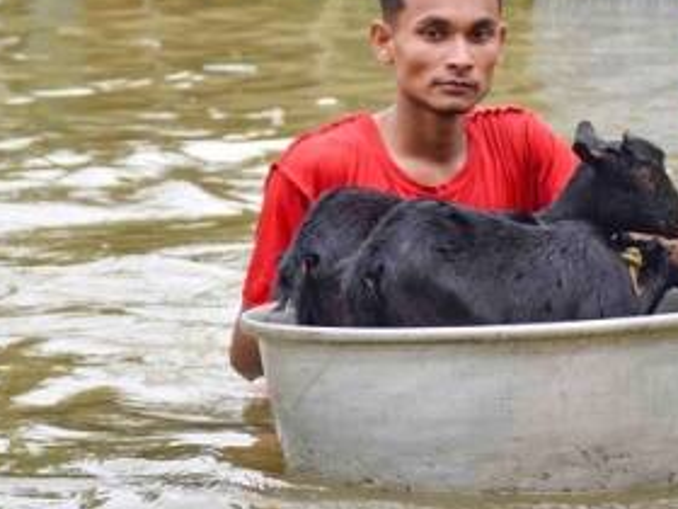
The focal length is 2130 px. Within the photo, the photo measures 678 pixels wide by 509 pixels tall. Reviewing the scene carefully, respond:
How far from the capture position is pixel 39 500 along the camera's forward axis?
3.86 meters

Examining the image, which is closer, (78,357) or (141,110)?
(78,357)

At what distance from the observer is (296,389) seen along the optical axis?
3716 mm

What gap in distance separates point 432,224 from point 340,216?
0.20 metres

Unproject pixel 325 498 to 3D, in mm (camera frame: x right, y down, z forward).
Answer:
(-23, 429, 3780)

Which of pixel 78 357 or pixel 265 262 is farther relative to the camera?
pixel 78 357

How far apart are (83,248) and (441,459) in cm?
281

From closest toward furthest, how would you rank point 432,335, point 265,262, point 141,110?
point 432,335 → point 265,262 → point 141,110

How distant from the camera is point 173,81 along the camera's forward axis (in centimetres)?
997

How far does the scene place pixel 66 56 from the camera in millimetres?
11043

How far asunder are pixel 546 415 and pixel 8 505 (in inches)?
38.7

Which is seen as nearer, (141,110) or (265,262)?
(265,262)

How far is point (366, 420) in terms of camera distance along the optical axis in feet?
12.0

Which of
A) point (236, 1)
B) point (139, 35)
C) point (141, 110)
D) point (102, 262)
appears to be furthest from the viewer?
point (236, 1)

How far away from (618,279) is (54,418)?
4.57 feet

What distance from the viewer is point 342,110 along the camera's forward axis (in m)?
8.78

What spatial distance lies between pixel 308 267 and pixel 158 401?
104 cm

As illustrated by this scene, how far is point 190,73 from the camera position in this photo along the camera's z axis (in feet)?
33.6

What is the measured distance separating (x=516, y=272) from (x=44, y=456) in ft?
3.55

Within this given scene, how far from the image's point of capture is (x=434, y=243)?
143 inches

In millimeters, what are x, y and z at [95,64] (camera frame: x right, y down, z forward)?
(-1211, -949, 10725)

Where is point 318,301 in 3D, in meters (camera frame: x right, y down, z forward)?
(-0.04, 0.08, 3.74)

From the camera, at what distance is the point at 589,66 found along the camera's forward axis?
10066 mm
